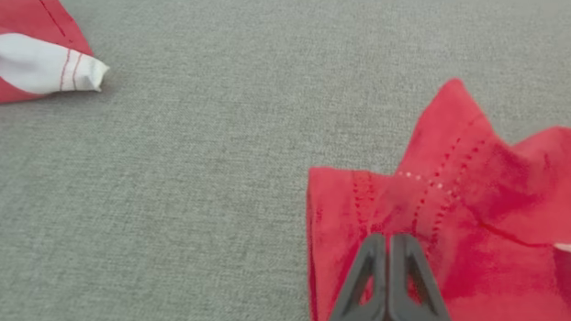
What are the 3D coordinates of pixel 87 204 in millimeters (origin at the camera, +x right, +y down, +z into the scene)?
(-71, 17, 180)

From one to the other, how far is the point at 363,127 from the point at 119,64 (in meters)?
0.130

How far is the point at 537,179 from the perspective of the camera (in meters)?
0.141

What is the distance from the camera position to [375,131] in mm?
195

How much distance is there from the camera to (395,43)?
10.05 inches

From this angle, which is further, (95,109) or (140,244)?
(95,109)

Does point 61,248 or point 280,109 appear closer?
point 61,248

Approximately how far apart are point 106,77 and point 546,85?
0.218 m

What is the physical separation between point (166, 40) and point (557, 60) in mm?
216

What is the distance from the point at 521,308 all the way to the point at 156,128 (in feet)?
0.534

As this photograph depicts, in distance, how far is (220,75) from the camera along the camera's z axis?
0.236m

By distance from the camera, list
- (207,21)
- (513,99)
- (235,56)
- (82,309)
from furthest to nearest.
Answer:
(207,21), (235,56), (513,99), (82,309)

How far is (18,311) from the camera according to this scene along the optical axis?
15.2 centimetres

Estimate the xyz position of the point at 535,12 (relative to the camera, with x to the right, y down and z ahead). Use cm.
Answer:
(17.0, -10.4, 29.4)

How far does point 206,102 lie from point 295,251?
9.5 cm

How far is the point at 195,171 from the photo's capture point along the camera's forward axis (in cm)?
18.7

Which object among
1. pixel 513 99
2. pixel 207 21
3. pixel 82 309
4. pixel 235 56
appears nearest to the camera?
pixel 82 309

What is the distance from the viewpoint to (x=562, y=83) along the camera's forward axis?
0.708 ft

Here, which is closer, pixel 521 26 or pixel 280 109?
pixel 280 109

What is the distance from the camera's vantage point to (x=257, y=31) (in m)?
0.273

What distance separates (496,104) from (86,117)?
18.5 cm

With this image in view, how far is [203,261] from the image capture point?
6.14 inches

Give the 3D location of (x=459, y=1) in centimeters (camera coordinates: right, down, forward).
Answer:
(12.1, -11.2, 31.3)
